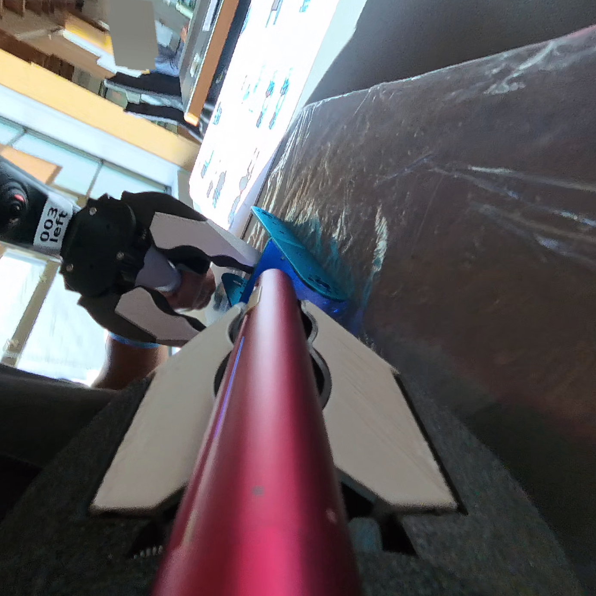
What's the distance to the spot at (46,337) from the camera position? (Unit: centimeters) 198 centimeters
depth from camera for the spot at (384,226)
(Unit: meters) 0.16 meters
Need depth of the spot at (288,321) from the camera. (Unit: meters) 0.10 meters
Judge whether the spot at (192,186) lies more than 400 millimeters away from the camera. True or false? True
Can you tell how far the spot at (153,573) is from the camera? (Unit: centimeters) 4 centimeters
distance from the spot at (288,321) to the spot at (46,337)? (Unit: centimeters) 243 centimeters
